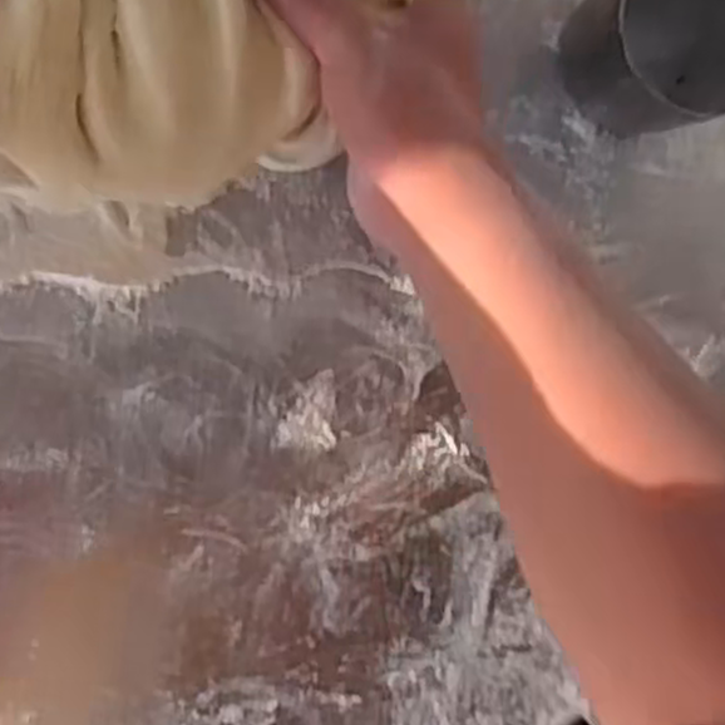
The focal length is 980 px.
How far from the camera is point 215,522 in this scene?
47.8cm

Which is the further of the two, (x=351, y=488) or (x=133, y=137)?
(x=351, y=488)

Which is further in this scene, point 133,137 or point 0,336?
point 0,336

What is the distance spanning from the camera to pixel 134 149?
37.2 centimetres

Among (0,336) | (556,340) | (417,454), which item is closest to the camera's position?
(556,340)

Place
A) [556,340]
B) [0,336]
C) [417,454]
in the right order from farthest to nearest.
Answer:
[417,454]
[0,336]
[556,340]

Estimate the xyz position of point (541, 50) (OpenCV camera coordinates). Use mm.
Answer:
(91, -159, 491)

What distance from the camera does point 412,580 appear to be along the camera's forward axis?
0.502m

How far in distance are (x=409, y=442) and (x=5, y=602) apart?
8.11 inches

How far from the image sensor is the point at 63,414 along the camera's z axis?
0.460 metres

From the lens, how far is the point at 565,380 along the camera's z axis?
336 millimetres

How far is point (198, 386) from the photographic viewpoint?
0.471 metres

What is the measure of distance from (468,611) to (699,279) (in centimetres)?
20.4

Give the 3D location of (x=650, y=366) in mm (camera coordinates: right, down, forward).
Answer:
(93, 0, 336)

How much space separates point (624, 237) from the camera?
1.684 feet

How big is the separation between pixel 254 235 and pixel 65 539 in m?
0.170

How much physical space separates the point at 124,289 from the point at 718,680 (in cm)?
29.0

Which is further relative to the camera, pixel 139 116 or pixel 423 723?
pixel 423 723

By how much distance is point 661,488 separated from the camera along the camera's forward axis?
0.317 m

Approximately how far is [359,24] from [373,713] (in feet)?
1.079

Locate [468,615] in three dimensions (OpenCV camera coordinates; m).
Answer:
(0.050, 0.121, 0.510)

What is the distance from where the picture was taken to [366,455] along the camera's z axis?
49.1cm

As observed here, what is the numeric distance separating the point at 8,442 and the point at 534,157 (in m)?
0.295
